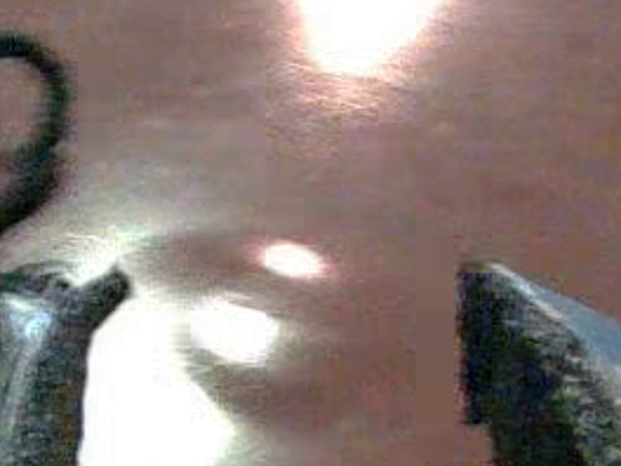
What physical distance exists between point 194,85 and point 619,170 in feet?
0.276

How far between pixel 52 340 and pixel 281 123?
9.9cm

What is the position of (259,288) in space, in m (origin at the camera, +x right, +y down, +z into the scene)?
(-0.008, 0.009, 0.150)

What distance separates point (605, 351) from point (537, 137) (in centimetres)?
10.9

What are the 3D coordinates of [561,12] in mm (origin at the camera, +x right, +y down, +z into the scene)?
(59, -52, 232)

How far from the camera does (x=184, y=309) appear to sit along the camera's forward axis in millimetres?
144

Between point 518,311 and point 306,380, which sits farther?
point 306,380

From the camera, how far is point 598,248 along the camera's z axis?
0.174 m

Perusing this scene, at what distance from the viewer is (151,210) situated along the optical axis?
156 millimetres

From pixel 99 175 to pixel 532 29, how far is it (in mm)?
115

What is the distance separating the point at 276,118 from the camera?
0.593 ft

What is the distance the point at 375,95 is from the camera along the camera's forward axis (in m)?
0.194

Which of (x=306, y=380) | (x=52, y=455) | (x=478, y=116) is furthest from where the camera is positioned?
(x=478, y=116)

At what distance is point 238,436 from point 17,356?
54mm

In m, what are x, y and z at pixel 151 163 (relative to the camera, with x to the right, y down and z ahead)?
(-0.028, -0.012, 0.164)

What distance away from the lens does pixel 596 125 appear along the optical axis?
20.3 cm

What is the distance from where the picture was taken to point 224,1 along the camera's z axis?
8.13 inches

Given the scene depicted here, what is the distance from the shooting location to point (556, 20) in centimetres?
22.9

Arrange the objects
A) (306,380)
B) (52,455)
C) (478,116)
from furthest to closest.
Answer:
(478,116) > (306,380) > (52,455)

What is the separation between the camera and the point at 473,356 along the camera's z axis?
0.160m

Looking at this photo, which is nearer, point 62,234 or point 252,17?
point 62,234
